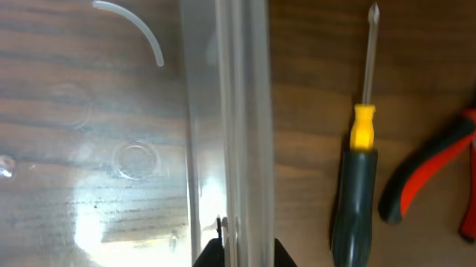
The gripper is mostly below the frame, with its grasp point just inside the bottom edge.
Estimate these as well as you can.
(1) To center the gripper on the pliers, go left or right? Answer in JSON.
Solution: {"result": "right"}
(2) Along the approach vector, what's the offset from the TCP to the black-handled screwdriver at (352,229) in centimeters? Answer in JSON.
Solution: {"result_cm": 6}
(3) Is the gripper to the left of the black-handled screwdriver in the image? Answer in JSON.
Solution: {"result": true}
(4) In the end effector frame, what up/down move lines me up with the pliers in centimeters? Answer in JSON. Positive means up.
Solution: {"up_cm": 1}
